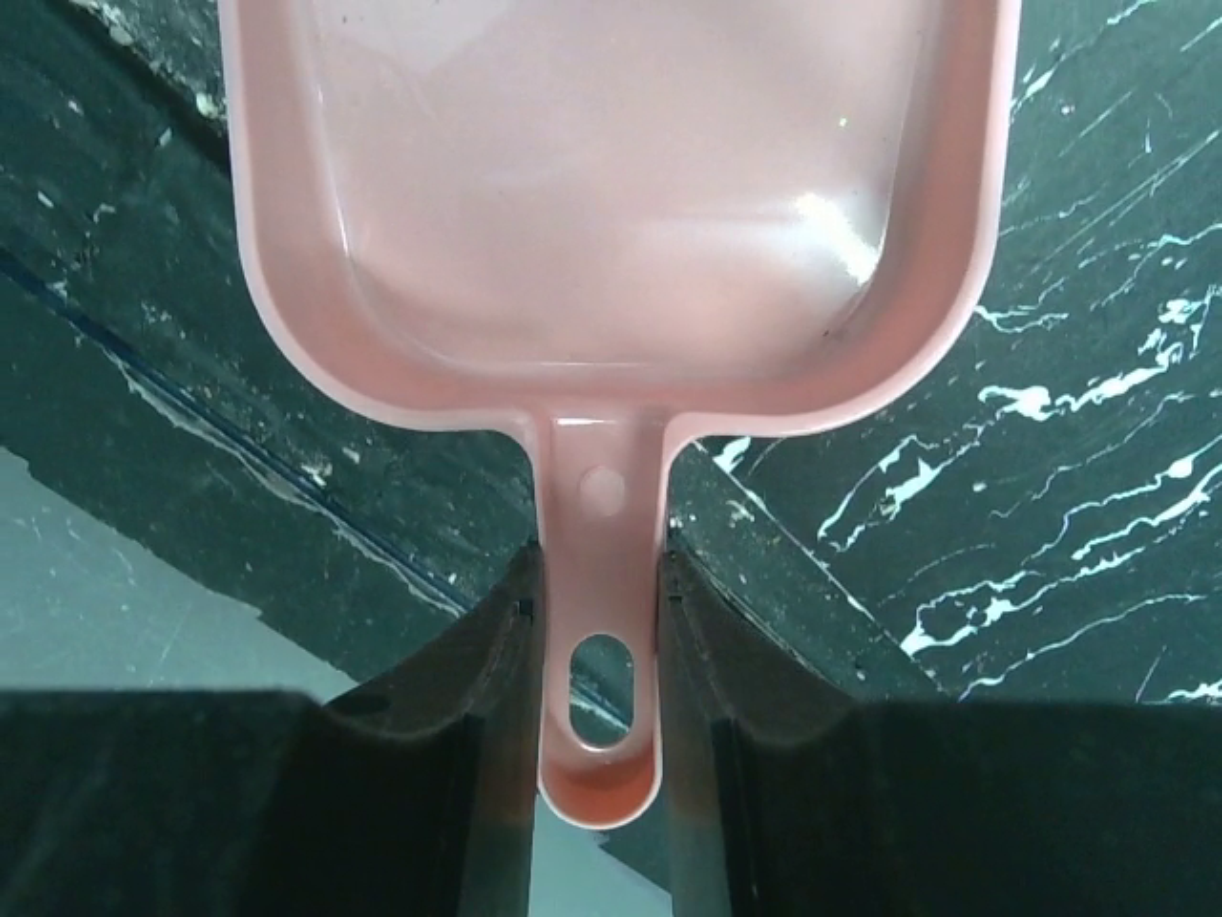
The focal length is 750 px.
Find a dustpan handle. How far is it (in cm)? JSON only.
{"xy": [600, 467], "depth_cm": 14.1}
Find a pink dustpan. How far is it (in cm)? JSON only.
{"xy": [608, 230], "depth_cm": 15.6}
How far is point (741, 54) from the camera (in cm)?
14.5
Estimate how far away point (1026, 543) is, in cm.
23.8
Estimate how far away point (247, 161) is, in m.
0.136
